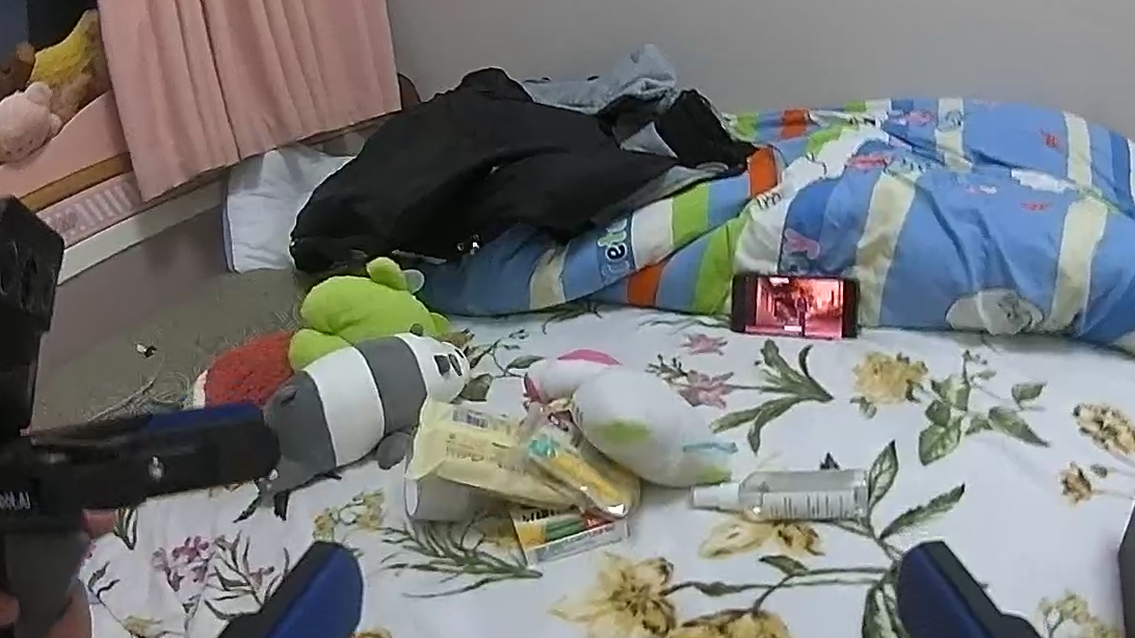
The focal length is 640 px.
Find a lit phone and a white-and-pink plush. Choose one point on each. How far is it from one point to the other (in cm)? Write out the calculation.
Lit phone: pixel (793, 308), depth ≈ 76.3 cm
White-and-pink plush: pixel (640, 415), depth ≈ 47.2 cm
Difference across the image ≈ 21.7 cm
Depth difference = 76.3 - 47.2 = 29.1 cm
Distance = √(difference across the image² + depth difference²) = √(21.7² + 29.1²) = 36.3 cm
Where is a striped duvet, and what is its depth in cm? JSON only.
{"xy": [962, 217], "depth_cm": 64.6}
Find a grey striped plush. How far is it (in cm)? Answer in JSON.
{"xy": [365, 394], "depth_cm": 61.3}
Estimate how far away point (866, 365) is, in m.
0.674
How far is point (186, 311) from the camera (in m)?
1.017
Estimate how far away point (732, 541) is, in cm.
47.1
